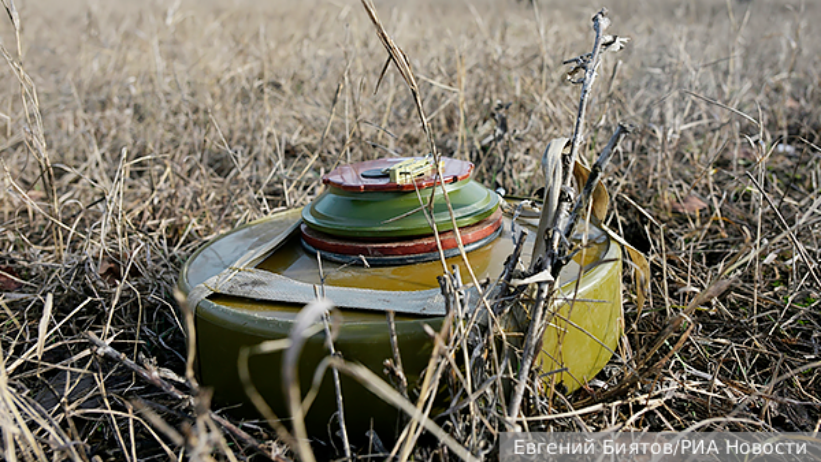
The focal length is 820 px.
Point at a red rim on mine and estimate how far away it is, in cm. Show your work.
Position in the image: (402, 245)
Opposite edges: (303, 243), (498, 233)
Apparent size = sqrt((498 - 303)^2 + (243 - 233)^2) = 195 px
True size: about 15.0 cm
Distance = focal length * true size / apparent size = 820 * 15.0 / 195 = 63.1 cm
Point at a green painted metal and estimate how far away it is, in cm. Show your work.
Position in the image: (368, 332)
Opposite edges: (200, 328), (619, 312)
Apparent size = sqrt((619 - 200)^2 + (328 - 312)^2) = 419 px
True size: about 29.8 cm
Distance = focal length * true size / apparent size = 820 * 29.8 / 419 = 58.3 cm
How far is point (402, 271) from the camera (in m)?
0.616
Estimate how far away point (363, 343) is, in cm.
54.1
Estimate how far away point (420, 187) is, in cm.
63.7
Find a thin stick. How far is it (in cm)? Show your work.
Position in the image: (561, 218)
Opposite edges: (512, 427), (606, 12)
Apparent size = sqrt((606 - 512)^2 + (427 - 12)^2) = 426 px
True size: about 26.7 cm
Distance = focal length * true size / apparent size = 820 * 26.7 / 426 = 51.4 cm
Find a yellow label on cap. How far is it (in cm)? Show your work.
Position in the image: (411, 170)
Opposite edges: (389, 174), (444, 163)
Apparent size = sqrt((444 - 389)^2 + (174 - 163)^2) = 56 px
True size: about 4.3 cm
Distance = focal length * true size / apparent size = 820 * 4.3 / 56 = 63.0 cm
